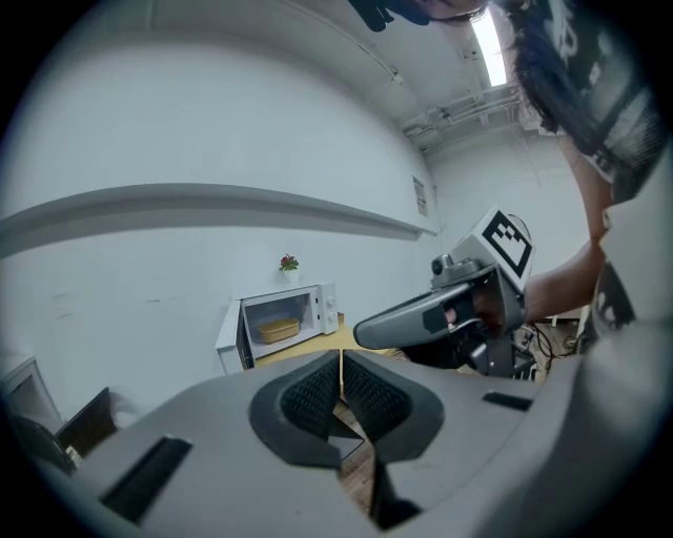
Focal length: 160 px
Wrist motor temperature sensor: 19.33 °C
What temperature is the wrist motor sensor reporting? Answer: 19.33 °C
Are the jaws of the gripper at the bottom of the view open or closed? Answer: Almost closed
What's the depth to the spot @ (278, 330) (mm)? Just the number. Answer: 592
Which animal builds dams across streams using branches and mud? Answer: The beaver
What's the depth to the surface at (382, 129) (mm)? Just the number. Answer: 1541
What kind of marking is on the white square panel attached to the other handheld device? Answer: A black-and-white square marker
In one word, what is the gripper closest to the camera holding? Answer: Nothing
